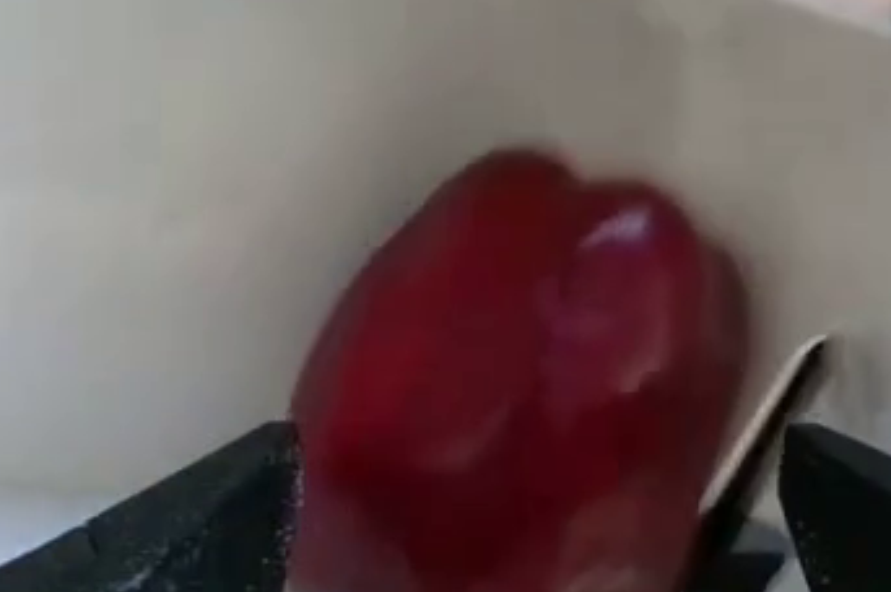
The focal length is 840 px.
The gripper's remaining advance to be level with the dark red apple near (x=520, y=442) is 8 millimetres.
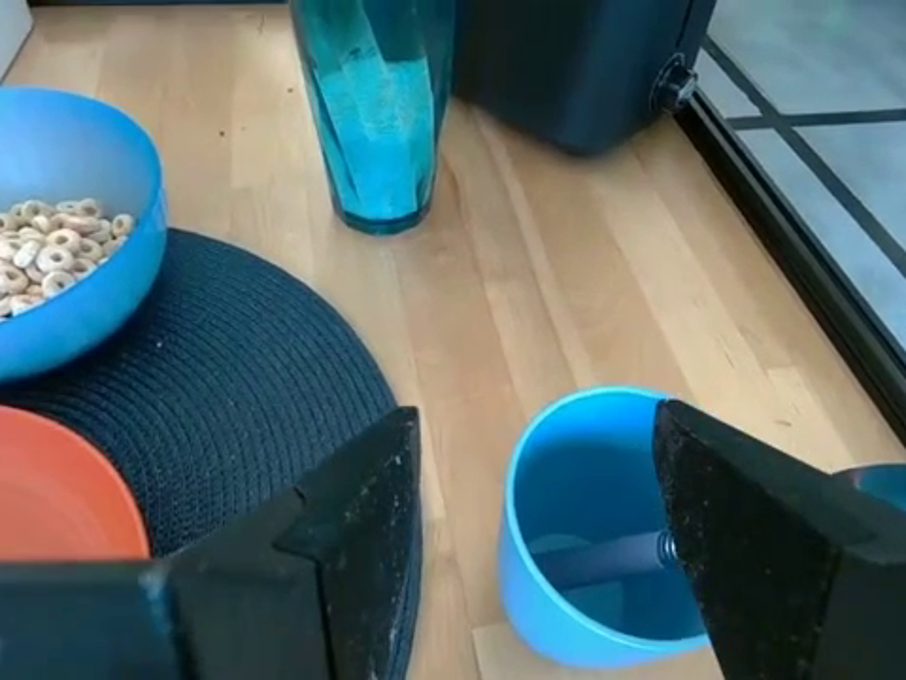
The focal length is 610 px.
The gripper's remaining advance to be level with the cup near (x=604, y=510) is 107 millimetres.
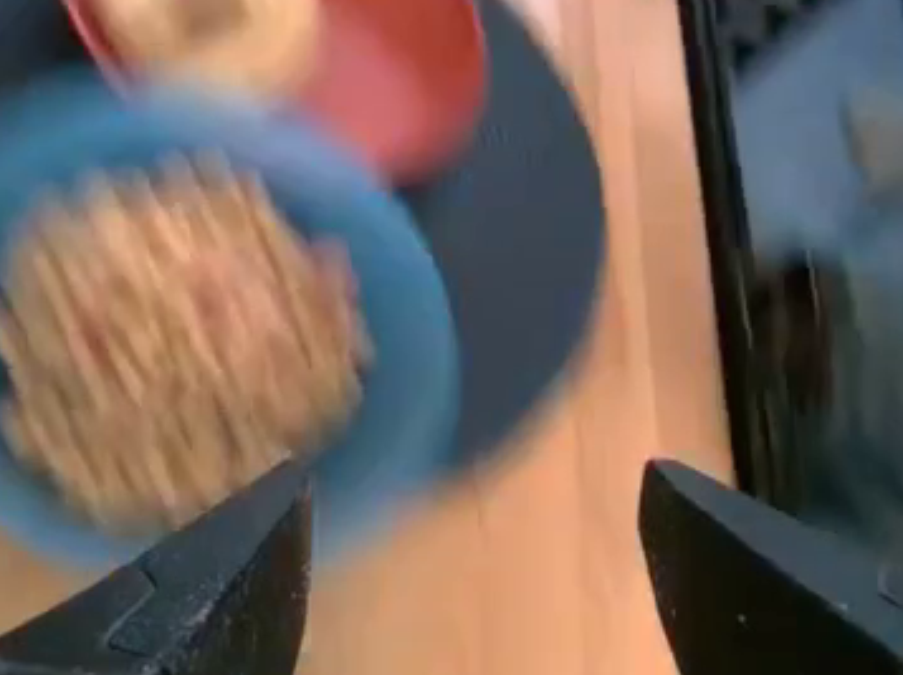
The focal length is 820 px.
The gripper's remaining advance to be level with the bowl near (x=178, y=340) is 167 millimetres.
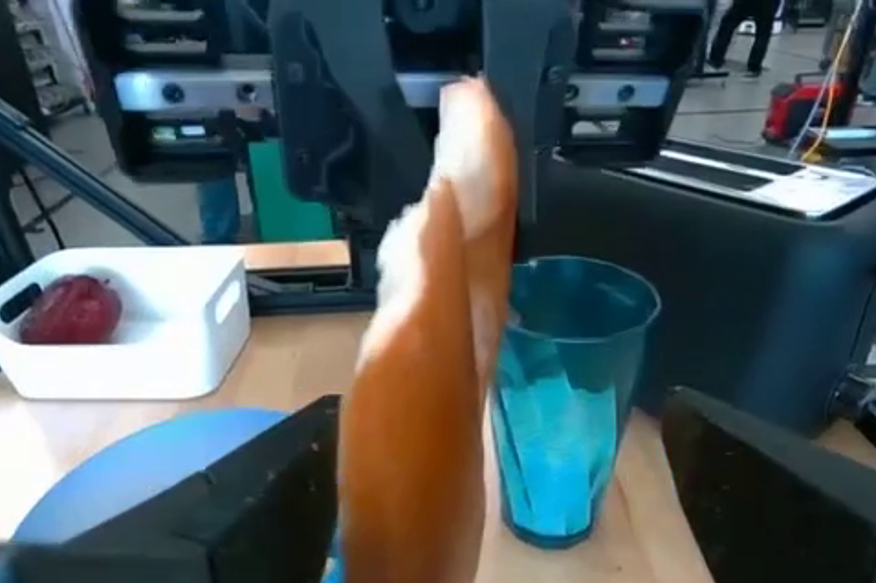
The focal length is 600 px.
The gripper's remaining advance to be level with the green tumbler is 164 millimetres.
